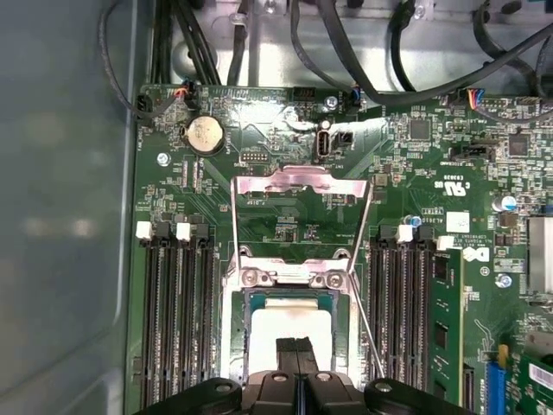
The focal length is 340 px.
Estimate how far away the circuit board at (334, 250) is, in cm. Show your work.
True size ≈ 22.4 cm
Endpoints: (132, 250), (526, 250)
Size in pixels = 526 − 132 = 394 px
Depth = focal length × true size ÷ size in pixels = 340 × 22.4 ÷ 394 = 19.3 cm
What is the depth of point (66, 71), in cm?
13.1
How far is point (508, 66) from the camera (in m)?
0.211
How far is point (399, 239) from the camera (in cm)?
17.6
